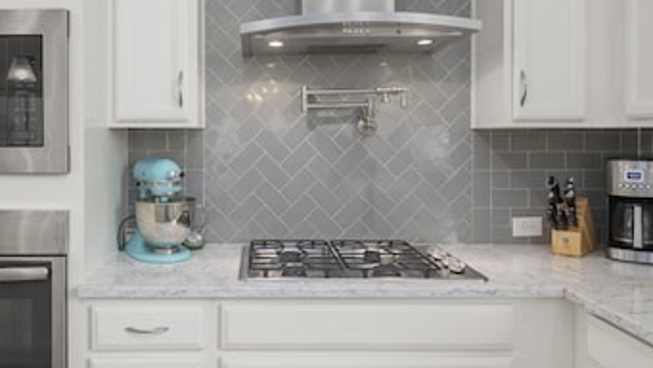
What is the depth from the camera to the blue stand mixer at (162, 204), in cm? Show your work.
Edge pixels: (167, 158), (153, 262)
Physical size across the line of sight ≈ 36.5 cm
Size in the image = √((167 - 153)² + (262 - 158)²) = 105 px
Focal length ≈ 660 px
Distance from the camera = focal length · physical size / size in the image = 660 · 36.5 / 105 = 229.4 cm
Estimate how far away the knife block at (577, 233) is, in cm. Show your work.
Edge pixels: (578, 196), (578, 257)
Physical size across the line of sight ≈ 22.4 cm
Size in the image = 257 - 196 = 61 px
Distance from the camera = focal length · physical size / size in the image = 660 · 22.4 / 61 = 242.4 cm
